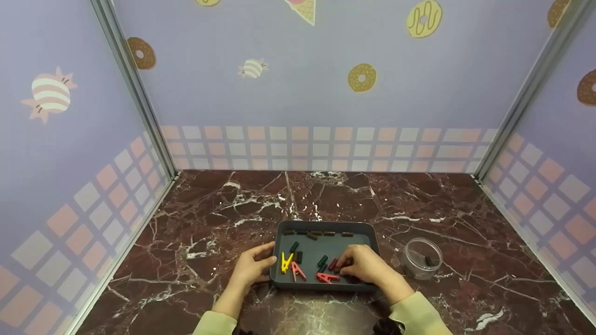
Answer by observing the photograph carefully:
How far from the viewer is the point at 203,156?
94.6 centimetres

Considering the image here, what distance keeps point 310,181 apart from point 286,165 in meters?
0.12

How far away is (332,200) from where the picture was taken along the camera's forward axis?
0.82 meters

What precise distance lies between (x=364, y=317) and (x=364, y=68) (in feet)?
2.20

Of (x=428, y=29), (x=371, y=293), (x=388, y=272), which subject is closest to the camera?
(x=388, y=272)

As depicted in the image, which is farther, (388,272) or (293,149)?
(293,149)

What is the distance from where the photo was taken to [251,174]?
934 millimetres

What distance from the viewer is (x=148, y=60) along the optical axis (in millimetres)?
731

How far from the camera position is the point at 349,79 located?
762 mm

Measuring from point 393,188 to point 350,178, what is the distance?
0.15 m

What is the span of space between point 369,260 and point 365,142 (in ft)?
1.52

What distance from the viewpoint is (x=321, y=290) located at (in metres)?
0.58

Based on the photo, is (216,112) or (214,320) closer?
(214,320)

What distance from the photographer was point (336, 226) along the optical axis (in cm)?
72.7

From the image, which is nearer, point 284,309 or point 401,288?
point 401,288

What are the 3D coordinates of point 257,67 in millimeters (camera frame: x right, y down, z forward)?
(-130, -319, 741)

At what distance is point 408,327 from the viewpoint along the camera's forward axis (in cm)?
45.4

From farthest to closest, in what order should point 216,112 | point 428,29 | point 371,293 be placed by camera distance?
point 216,112 > point 428,29 > point 371,293

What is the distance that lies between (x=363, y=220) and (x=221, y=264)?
427 mm

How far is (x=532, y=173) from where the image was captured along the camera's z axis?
76.0 cm

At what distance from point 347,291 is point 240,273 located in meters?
0.26

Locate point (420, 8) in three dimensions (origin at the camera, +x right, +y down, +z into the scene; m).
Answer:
(0.318, -0.433, 0.645)

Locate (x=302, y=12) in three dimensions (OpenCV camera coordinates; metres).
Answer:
(0.005, -0.428, 0.653)
